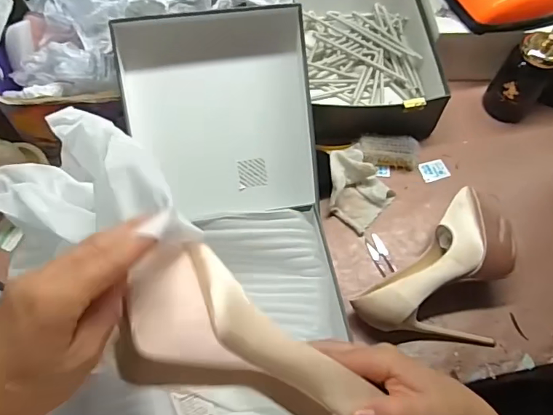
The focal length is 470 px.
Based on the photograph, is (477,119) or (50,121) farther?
(477,119)

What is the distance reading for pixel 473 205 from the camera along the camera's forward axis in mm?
649

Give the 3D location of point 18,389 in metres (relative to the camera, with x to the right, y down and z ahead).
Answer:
(-0.136, 0.095, 0.247)

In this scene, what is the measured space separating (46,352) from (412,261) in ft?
1.766

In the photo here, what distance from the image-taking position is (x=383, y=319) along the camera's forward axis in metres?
0.604

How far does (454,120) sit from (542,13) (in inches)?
8.28

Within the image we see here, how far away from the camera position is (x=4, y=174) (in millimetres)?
462

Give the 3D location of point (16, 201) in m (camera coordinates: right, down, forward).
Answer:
(-0.245, -0.006, 0.442)

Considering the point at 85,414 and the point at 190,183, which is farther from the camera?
the point at 190,183

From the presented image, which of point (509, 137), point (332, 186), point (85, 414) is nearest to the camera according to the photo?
point (85, 414)

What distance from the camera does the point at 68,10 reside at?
665 millimetres

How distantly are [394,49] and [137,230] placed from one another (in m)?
0.704

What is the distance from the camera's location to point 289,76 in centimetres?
65.3

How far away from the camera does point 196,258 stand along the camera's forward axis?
1.180 ft

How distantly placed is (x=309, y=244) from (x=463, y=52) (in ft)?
1.526

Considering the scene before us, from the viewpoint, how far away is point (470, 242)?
2.016 feet

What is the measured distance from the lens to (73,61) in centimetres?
62.9

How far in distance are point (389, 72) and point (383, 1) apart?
15.9 centimetres

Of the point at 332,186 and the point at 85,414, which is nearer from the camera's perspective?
the point at 85,414

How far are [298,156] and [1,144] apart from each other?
15.61 inches

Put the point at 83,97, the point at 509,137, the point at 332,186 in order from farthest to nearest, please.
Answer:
the point at 509,137 → the point at 332,186 → the point at 83,97

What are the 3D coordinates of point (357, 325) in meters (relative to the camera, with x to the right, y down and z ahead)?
(0.109, 0.158, 0.631)

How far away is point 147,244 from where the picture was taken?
0.920 ft
